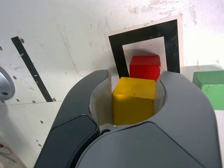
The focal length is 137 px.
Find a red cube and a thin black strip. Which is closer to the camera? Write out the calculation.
Red cube: at (145, 67), depth ≈ 17.9 cm
Thin black strip: at (31, 68), depth ≈ 28.5 cm
Compare the depths: 17.9 < 28.5
Closer: red cube
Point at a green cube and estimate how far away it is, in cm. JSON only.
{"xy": [210, 85], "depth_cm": 17.1}
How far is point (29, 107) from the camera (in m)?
0.349
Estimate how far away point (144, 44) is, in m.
0.204
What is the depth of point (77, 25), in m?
0.215
